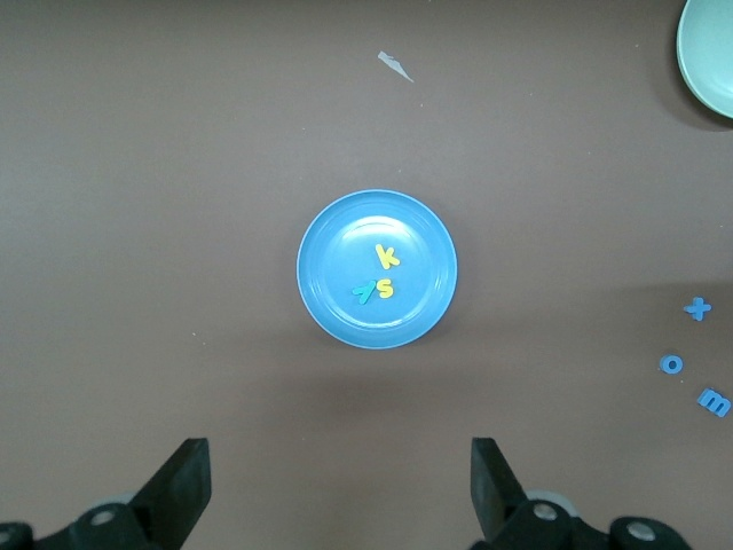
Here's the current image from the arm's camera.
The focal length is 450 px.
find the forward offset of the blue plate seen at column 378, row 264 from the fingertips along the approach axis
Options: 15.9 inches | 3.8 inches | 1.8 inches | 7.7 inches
15.9 inches
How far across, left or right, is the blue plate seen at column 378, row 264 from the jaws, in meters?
0.020 meters right.
